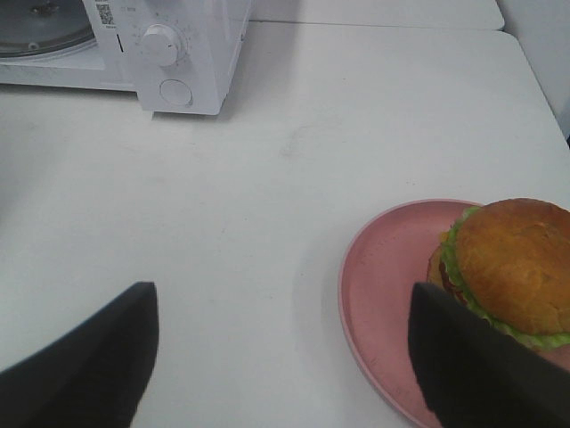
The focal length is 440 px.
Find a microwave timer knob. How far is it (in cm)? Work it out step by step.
Location: (161, 44)
Endpoints: (153, 62), (171, 27)
Size in pixels = sqrt((171 - 153)^2 + (62 - 27)^2) = 39 px
Actual size: about 3.9 cm
Depth = focal length * actual size / size in pixels = 440 * 3.9 / 39 = 44.0 cm
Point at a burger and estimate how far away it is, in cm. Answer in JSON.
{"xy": [501, 259], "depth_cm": 34.1}
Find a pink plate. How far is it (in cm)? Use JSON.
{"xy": [388, 253], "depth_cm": 40.4}
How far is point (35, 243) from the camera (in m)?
0.412
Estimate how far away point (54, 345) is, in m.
0.082
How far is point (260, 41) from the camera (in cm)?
63.9
